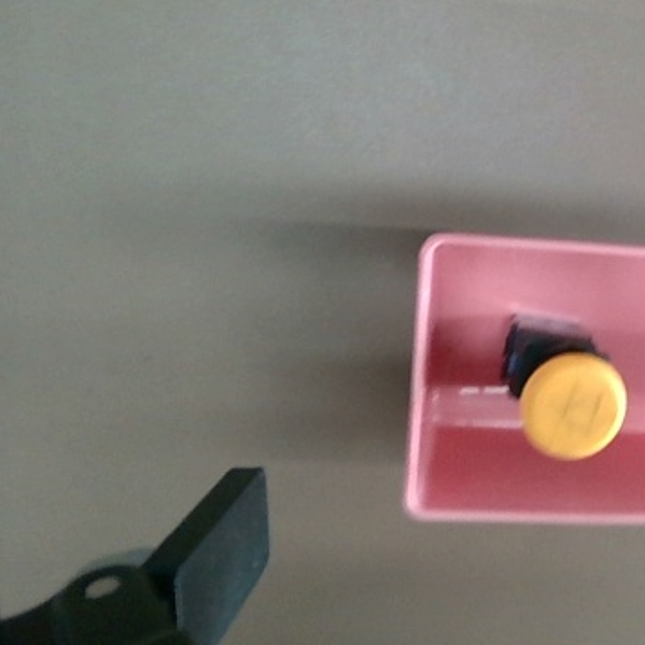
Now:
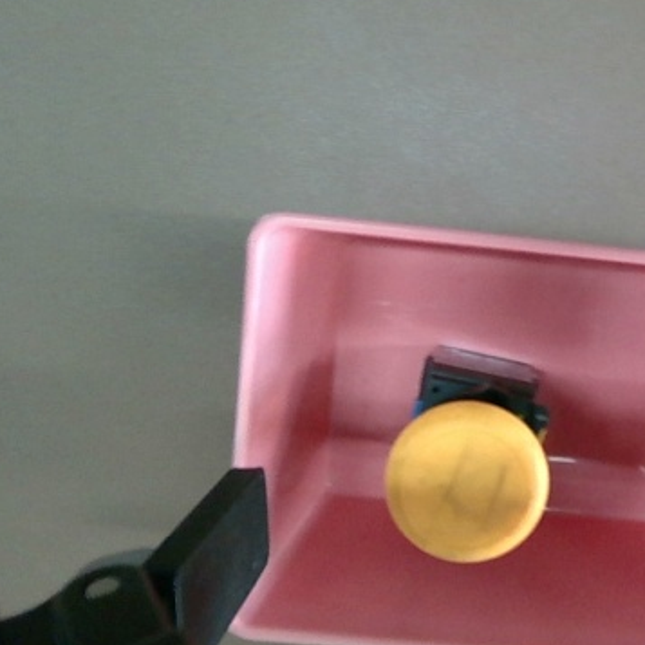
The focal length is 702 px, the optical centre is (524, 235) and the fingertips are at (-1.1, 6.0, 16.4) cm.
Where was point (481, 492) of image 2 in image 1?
[585, 413]
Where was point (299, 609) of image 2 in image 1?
[450, 497]
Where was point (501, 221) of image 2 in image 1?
[559, 221]
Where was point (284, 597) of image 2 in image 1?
[439, 489]
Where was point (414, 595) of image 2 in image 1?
[521, 483]
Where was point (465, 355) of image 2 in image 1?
[535, 319]
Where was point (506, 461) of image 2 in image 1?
[601, 392]
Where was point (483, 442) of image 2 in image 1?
[587, 380]
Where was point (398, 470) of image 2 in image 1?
[531, 401]
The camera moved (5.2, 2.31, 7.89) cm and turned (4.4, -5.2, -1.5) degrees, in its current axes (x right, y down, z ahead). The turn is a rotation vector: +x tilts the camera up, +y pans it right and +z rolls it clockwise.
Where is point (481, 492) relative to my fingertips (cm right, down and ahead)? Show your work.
Match in image 1: (585, 413)
Lens distortion: small
With the camera's turn undone = (585, 413) rotated by (-4.4, 5.2, 1.5) degrees = (646, 477)
Disparity in x = 646 - 481 = 165 px
Pixels from centre = 646 - 524 = 122 px
Depth = (focal length * move right - pixels from centre * move ahead) / disparity = (702 * 5.2 - 122 * 7.89) / 165 = (3650.4 - 962.58) / 165 = 2687.82 / 165 = 16.3 cm
Right of the camera = (x - centre x) * depth / focal length = (481 - 524) * 16.3 / 702 = -1.0 cm
Down from the camera = (y - centre y) * depth / focal length = (492 - 235) * 16.3 / 702 = 6.0 cm
Offset = (right, down, depth) - fingertips = (-1.0, 6.0, 16.3) - (-1.1, 6.0, 16.4) = (0.1, 0.0, -0.1) cm
Between the fingers? yes
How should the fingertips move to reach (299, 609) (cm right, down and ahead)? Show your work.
Match in image 1: (450, 497)
Lens distortion: small
With the camera's turn undone = (450, 497) rotated by (-4.4, 5.2, 1.5) degrees = (505, 557)
Disparity in x = 505 - 299 = 206 px
Pixels from centre = 505 - 524 = -19 px
Depth = (focal length * move right - pixels from centre * move ahead) / disparity = (702 * 5.2 - (-19) * 7.89) / 206 = (3650.4 - (-149.91)) / 206 = 3800.31 / 206 = 18.4 cm
Right of the camera = (x - centre x) * depth / focal length = (299 - 524) * 18.4 / 702 = -5.9 cm
Down from the camera = (y - centre y) * depth / focal length = (609 - 235) * 18.4 / 702 = 9.8 cm
Offset = (right, down, depth) - fingertips = (-5.9, 9.8, 18.4) - (-1.1, 6.0, 16.4) = (-4.8, 3.8, 2.0) cm
Between the fingers? no
